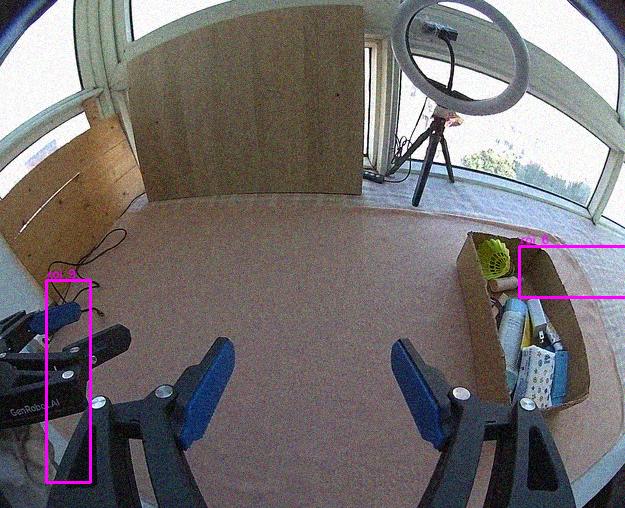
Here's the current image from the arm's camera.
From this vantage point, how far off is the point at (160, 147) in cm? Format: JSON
{"answer_cm": 48.6}

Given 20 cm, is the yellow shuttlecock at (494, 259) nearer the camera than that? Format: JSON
{"answer": false}

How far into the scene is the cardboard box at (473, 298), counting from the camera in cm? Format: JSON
{"answer_cm": 27.3}

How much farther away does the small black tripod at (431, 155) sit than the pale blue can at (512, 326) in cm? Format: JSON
{"answer_cm": 20.8}

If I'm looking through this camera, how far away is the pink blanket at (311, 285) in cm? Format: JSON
{"answer_cm": 34.1}

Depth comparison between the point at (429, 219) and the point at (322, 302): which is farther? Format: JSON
{"answer": "point at (429, 219)"}

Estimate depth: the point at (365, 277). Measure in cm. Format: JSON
{"answer_cm": 34.7}

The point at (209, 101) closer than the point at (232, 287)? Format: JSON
{"answer": false}

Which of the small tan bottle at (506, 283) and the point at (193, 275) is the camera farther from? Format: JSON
{"answer": "point at (193, 275)"}

